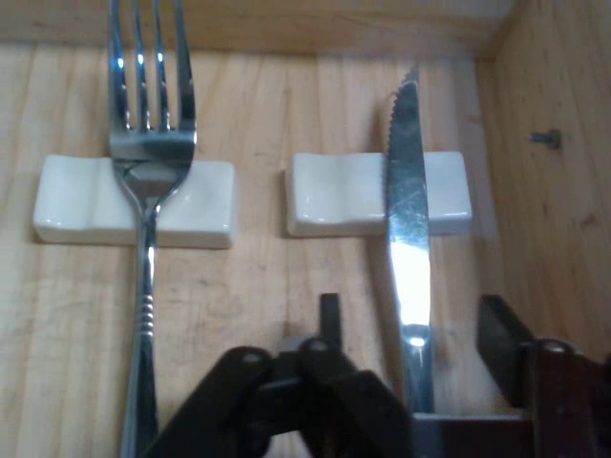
**Question:** I want to know how far the fork @ <148, 190> is from the camera. No need to be exact. Don't use digits.
**Answer:** nine inches

**Question:** How far is the spot at pixel <397, 293> from the fork @ <148, 190>? No need to be exact. Don't use digits.
**Answer:** four inches

**Question:** Along the viewing direction, how far away is the spot at pixel <178, 276>? No need to be exact. Don't use digits.
**Answer:** nine inches

